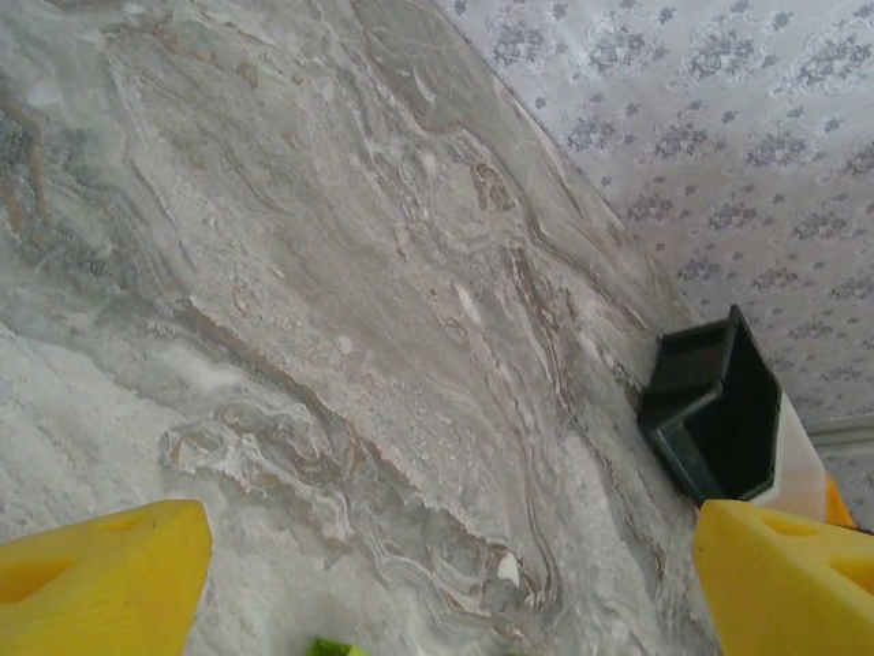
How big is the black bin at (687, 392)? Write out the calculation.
Physical size: about 17.4 cm
Opposite edges: (673, 333), (754, 495)
Size in the image = sqrt((754 - 673)^2 + (495 - 333)^2) = 181 px
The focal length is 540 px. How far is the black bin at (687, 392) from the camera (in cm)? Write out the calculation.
Distance from the camera = focal length * physical size / size in the image = 540 * 17.4 / 181 = 51.9 cm
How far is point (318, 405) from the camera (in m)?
0.282
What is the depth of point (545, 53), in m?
0.487
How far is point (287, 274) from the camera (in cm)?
29.1
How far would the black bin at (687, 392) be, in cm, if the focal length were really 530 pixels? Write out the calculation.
Distance from the camera = focal length * physical size / size in the image = 530 * 17.4 / 181 = 51.0 cm
